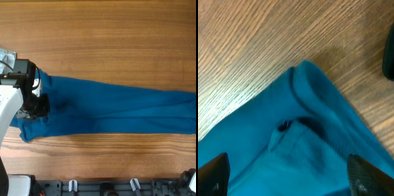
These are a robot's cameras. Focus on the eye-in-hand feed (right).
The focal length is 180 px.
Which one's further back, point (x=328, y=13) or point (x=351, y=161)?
point (x=328, y=13)
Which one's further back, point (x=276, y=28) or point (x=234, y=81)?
point (x=234, y=81)
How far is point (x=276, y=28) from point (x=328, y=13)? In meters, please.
approx. 0.043 m
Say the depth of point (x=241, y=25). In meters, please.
approx. 0.152 m
